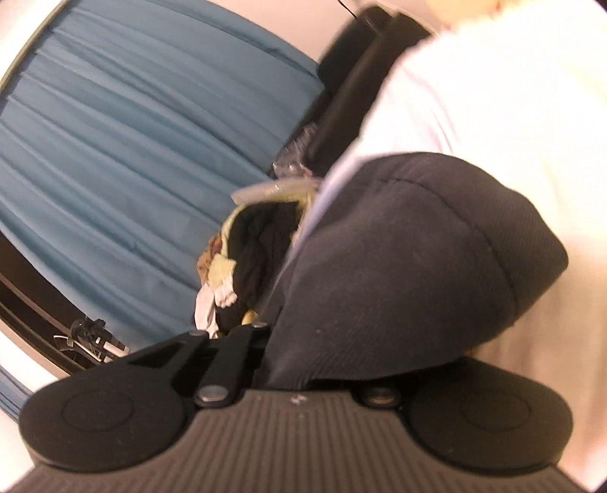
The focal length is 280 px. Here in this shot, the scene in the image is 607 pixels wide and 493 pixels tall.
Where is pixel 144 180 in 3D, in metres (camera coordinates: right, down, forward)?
(-0.712, -0.305, 1.142)

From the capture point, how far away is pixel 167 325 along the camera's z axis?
1.239 meters

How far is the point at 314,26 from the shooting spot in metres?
0.996

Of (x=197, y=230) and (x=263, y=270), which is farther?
(x=197, y=230)

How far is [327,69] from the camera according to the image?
1.126 metres

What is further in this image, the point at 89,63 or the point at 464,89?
the point at 89,63

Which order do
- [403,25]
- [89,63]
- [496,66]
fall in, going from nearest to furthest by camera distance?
[496,66]
[403,25]
[89,63]

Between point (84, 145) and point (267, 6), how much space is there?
1094mm

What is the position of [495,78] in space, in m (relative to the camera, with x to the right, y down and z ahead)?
(0.159, -0.137, 0.158)

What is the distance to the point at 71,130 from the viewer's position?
3.188 ft

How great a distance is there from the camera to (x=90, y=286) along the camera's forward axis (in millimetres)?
1094

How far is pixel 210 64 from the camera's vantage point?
3.708 ft

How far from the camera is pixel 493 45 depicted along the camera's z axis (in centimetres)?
16.7

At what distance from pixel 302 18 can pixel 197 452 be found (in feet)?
4.648

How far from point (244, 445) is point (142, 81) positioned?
4.948 feet

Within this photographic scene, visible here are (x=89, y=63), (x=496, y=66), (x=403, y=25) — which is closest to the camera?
(x=496, y=66)

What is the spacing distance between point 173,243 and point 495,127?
1.297 metres

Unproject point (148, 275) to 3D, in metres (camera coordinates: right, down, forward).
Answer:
(-0.712, 0.139, 1.200)

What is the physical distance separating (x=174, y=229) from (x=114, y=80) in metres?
0.835

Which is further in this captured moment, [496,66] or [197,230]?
[197,230]

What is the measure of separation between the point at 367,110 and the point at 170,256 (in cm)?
103.6

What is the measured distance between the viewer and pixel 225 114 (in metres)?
1.203

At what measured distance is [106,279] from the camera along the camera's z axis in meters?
1.122
